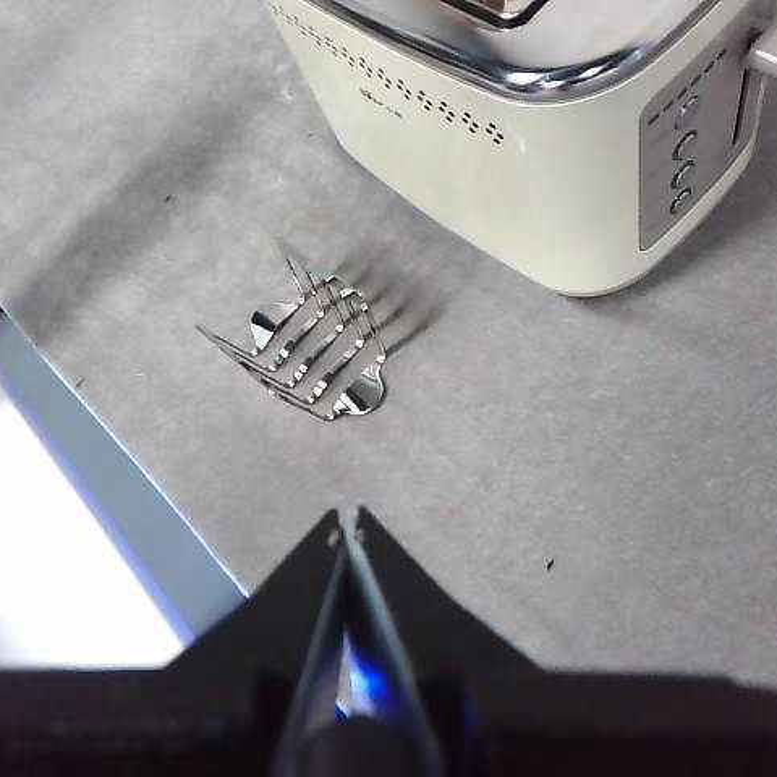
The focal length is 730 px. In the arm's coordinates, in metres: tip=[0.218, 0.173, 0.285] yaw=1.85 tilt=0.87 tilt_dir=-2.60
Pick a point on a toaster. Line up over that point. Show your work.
Toaster: at (570, 133)
Going straight down, the gripper lands at: (507, 685)
Error right in the image ≈ 0.054 m
Error up in the image ≈ 0.186 m
Image right, in the arm's axes = (cos(yaw), sin(yaw)) = (cos(1.85), sin(1.85)) = (-0.276, 0.961)
Image up, in the arm's axes = (-sin(yaw), cos(yaw)) = (-0.961, -0.276)
Move = error right * image right + error up * image up = 0.054 * (-0.276, 0.961) + 0.186 * (-0.961, -0.276) = (-0.194, 0.001) m
New position = tip + move = (0.218, 0.173) + (-0.194, 0.001) = (0.024, 0.174) m
Length of the move = sqrt((-0.194)^2 + 0.001^2) = 0.194 m
Lined up already (within 0.02 m)? 0.194 >= 0.02, so no
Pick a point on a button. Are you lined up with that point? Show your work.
Button: at (688, 141)
Going straight down, the gripper lands at: (507, 685)
Error right in the image ≈ 0.106 m
Error up in the image ≈ 0.210 m
Image right, in the arm's axes = (cos(yaw), sin(yaw)) = (cos(1.85), sin(1.85)) = (-0.276, 0.961)
Image up, in the arm's axes = (-sin(yaw), cos(yaw)) = (-0.961, -0.276)
Move = error right * image right + error up * image up = 0.106 * (-0.276, 0.961) + 0.210 * (-0.961, -0.276) = (-0.231, 0.044) m
New position = tip + move = (0.218, 0.173) + (-0.231, 0.044) = (-0.013, 0.217) m
Length of the move = sqrt((-0.231)^2 + 0.044^2) = 0.235 m
Lined up (within 0.02 m)? 0.235 >= 0.02, so no
